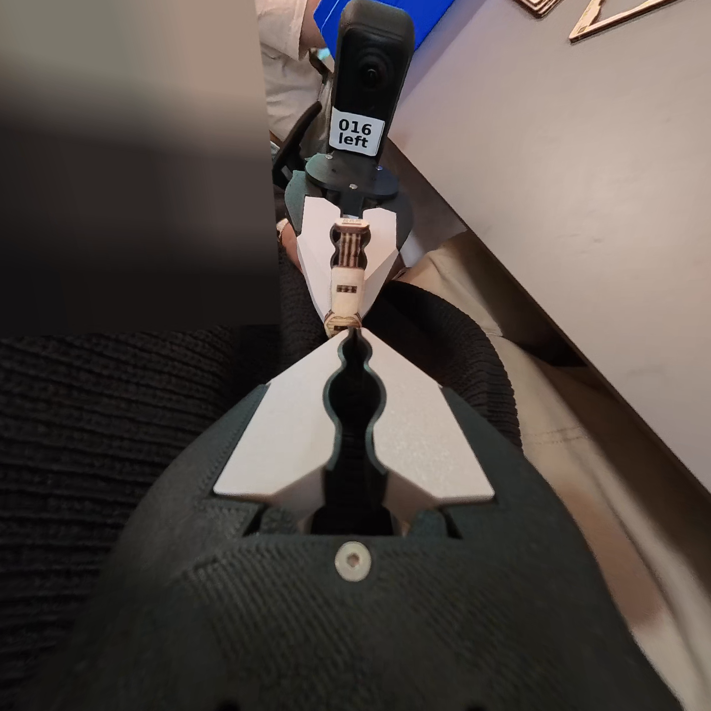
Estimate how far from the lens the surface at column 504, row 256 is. 18.1 centimetres
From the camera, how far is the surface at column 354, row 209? 22.2 centimetres
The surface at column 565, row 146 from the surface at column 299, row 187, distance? 16.8 centimetres
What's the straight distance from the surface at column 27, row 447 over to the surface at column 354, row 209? 21.6 centimetres
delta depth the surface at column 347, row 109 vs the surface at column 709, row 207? 8.7 centimetres
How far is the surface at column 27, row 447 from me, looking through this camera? 10.3 centimetres
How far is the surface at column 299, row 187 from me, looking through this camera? 21.0 centimetres
